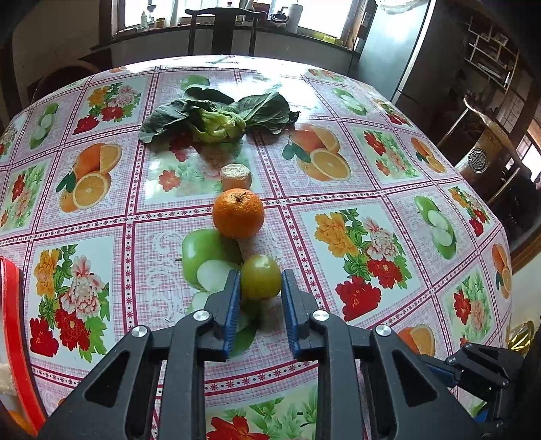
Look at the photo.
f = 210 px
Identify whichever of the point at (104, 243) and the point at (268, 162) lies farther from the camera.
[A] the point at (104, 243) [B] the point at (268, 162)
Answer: [B] the point at (268, 162)
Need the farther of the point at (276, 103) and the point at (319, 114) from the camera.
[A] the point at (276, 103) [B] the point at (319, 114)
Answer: [B] the point at (319, 114)
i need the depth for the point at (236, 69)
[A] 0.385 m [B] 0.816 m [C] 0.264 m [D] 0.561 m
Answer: [C] 0.264 m
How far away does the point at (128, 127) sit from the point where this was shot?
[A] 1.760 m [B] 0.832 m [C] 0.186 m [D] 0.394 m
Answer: [C] 0.186 m
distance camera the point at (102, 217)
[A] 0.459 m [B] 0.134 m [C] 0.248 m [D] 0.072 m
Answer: [B] 0.134 m
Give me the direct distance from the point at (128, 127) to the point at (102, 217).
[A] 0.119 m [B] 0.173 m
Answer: [A] 0.119 m
